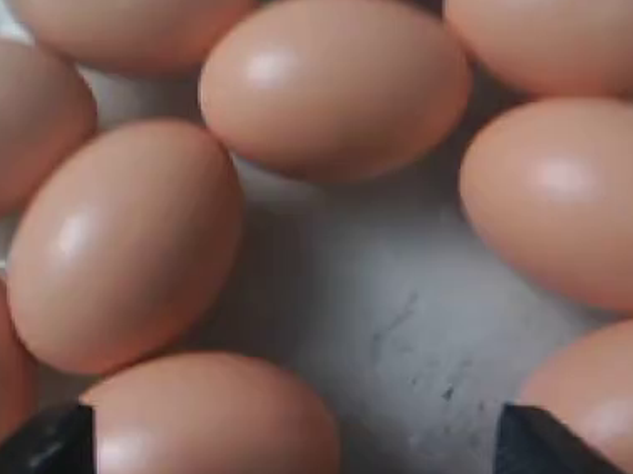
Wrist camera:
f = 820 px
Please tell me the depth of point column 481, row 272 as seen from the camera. 190 mm
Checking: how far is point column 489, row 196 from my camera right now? 158 mm
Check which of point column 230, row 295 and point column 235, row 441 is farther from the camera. Point column 230, row 295
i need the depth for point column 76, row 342 156 mm
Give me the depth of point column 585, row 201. 150 mm
